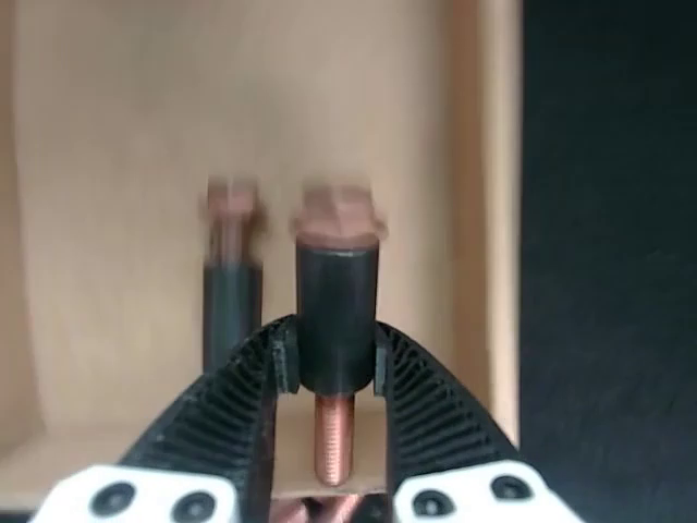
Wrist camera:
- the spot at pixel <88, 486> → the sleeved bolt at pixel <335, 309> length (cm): 5.8
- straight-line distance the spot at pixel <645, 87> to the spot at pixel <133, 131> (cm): 17.6
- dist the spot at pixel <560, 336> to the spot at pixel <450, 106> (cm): 8.7
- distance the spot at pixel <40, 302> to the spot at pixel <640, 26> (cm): 23.2
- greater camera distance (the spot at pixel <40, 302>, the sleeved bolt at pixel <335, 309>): spot at pixel <40, 302>
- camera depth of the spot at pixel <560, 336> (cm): 16.8
